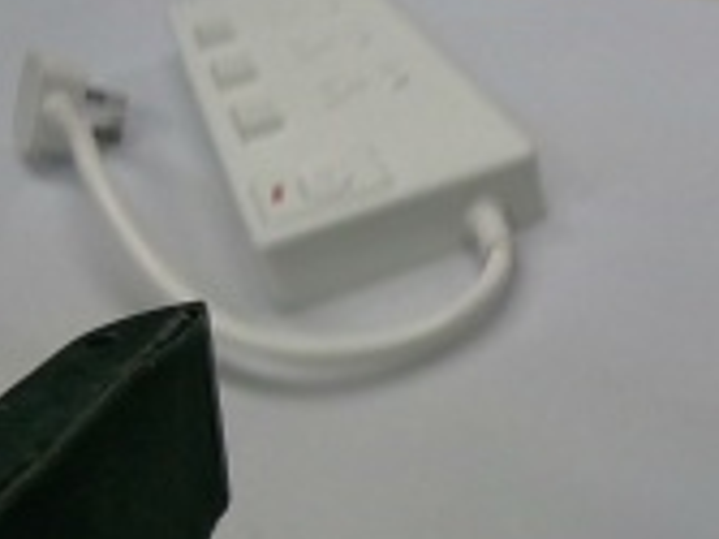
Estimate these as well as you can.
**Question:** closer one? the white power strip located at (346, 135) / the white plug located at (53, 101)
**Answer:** the white power strip

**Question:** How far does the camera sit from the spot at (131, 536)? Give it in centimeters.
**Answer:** around 8.1 cm

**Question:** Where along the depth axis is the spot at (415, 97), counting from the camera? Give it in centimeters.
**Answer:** around 31.7 cm

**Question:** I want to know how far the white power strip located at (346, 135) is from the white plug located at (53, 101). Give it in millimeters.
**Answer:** around 121 mm

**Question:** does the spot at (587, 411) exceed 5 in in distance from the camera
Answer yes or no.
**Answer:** yes

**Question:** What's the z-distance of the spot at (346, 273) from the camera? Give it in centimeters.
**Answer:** around 27.7 cm

